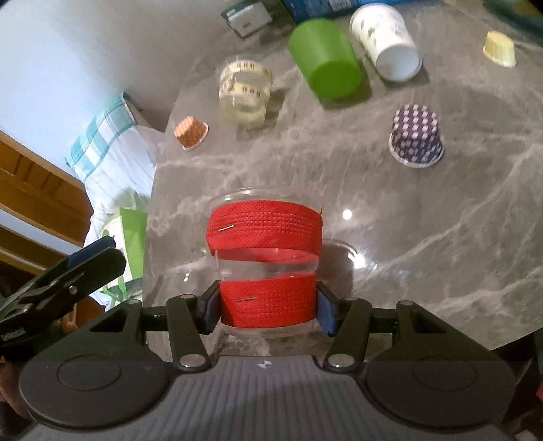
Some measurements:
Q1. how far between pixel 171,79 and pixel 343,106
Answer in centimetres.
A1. 65.7 cm

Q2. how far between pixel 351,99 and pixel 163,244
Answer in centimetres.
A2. 26.8 cm

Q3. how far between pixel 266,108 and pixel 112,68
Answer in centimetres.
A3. 65.3 cm

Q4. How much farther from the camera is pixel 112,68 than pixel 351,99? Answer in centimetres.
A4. 32.8 cm

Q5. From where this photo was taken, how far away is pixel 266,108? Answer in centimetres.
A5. 29.0 cm

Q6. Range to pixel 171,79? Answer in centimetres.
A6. 64.9 cm

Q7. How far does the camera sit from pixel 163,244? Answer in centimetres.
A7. 28.5 cm

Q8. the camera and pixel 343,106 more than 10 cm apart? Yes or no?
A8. Yes

